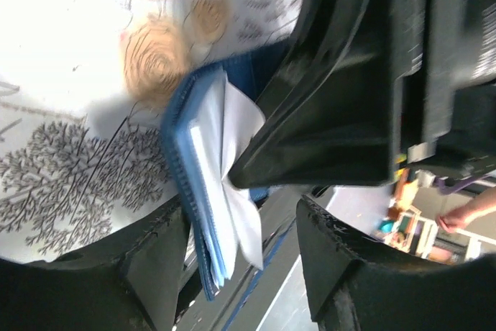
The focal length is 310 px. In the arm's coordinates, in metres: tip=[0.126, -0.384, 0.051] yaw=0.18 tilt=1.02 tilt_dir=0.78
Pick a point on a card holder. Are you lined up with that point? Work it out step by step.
Card holder: at (249, 67)
Spot straight below the gripper: (225, 194)
Offset right in the image ≈ 0.053 m
Offset up in the image ≈ 0.056 m
Image right, in the arm's axes = (cos(yaw), sin(yaw)) = (cos(0.18), sin(0.18)) = (0.984, 0.179)
Image up, in the arm's axes = (-sin(yaw), cos(yaw)) = (-0.179, 0.984)
Move = offset right × image right + offset up × image up = 0.053 × (0.984, 0.179) + 0.056 × (-0.179, 0.984) = (0.042, 0.065) m
Target = tip + move = (0.126, -0.384) + (0.042, 0.065) = (0.168, -0.319) m
Length of the move = √(0.042² + 0.065²) = 0.077 m
Lined up (within 0.02 m)? 0.077 ≥ 0.02, so no
